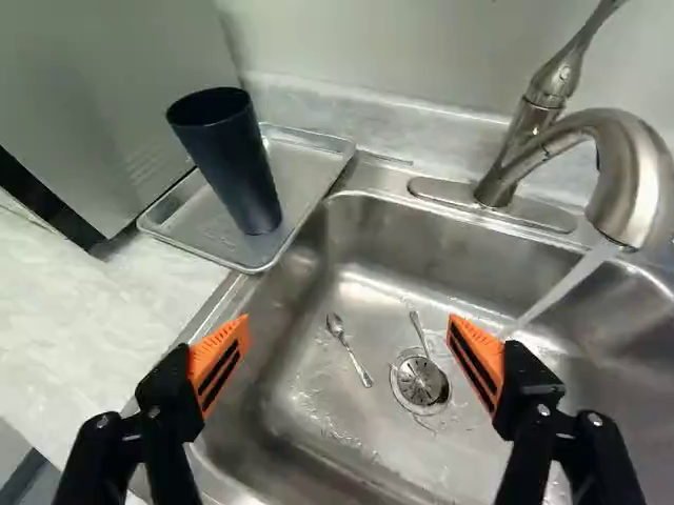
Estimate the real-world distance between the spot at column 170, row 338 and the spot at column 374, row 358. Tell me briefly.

About 33.9 cm.

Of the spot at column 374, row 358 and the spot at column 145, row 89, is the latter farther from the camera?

no

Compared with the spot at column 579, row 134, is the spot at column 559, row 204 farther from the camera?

yes

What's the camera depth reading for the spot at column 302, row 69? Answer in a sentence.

I'd estimate 45.7 cm.

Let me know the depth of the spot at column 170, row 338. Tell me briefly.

Looks like 29.8 cm.

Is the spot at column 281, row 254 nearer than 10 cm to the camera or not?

no

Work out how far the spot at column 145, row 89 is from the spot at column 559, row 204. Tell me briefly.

roughly 62.5 cm

